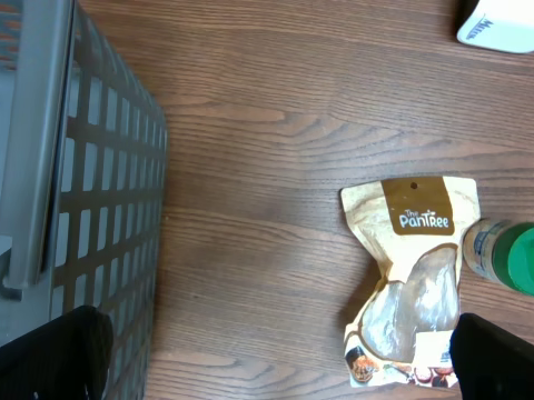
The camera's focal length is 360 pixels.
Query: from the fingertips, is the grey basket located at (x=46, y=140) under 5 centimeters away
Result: no
